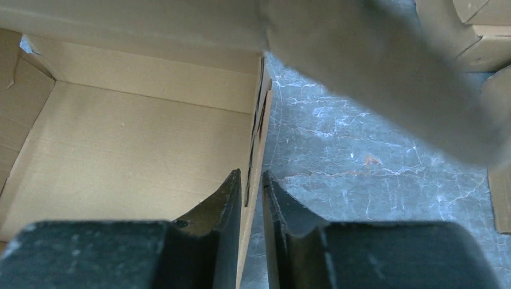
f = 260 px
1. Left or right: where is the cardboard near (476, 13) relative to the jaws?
right
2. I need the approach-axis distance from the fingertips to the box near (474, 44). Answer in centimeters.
about 17.2 cm
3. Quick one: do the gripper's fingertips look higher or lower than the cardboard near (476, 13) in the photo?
lower
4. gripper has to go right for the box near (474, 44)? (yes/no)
yes
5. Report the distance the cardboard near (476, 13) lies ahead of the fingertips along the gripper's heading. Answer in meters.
about 0.180 m
